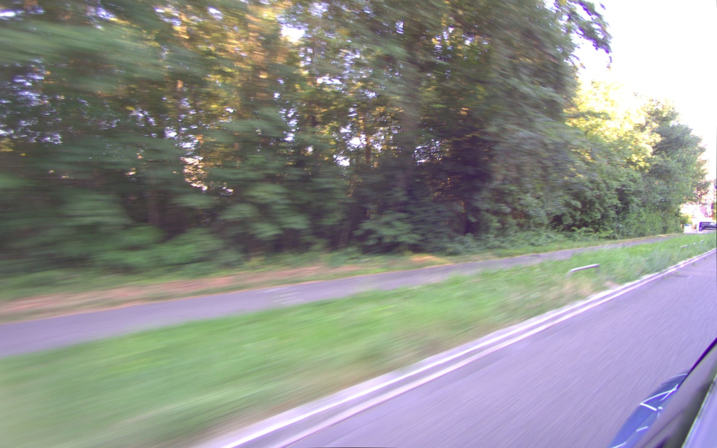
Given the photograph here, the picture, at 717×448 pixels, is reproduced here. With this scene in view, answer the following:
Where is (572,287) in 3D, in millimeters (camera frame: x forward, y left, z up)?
(7065, -4162, -1239)

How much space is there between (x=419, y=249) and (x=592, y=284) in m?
7.35

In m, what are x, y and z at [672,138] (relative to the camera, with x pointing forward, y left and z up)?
(30.99, -26.64, 6.51)

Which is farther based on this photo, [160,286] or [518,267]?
[518,267]

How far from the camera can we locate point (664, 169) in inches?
1249

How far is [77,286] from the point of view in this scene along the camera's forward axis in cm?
689

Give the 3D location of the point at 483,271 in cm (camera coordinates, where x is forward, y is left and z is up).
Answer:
(910, -320, -123)

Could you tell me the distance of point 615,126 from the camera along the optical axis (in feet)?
87.7

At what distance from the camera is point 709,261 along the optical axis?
534 inches

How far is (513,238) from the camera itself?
18.3 meters

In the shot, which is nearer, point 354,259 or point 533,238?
point 354,259

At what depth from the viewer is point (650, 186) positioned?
28562mm

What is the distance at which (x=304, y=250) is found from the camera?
1218 cm

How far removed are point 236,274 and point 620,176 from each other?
27.5 meters

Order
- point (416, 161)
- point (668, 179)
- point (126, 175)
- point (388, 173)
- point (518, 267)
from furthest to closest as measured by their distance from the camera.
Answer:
point (668, 179) → point (416, 161) → point (388, 173) → point (518, 267) → point (126, 175)

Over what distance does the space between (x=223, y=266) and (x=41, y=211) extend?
3699 millimetres

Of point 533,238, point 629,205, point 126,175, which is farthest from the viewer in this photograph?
point 629,205

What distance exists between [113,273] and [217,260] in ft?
7.26

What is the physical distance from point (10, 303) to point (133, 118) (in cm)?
378

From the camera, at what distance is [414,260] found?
472 inches

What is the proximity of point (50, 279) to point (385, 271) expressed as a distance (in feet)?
23.6

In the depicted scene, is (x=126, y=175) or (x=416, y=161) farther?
(x=416, y=161)

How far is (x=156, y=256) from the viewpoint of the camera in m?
9.72
